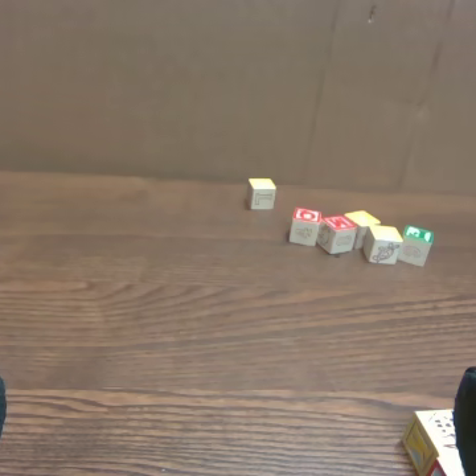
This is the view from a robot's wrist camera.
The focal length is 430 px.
Width-wise, the white block at (382,242) comes in at 37 mm.
The estimated depth of the white block at (382,242) from the camera is 446 mm.
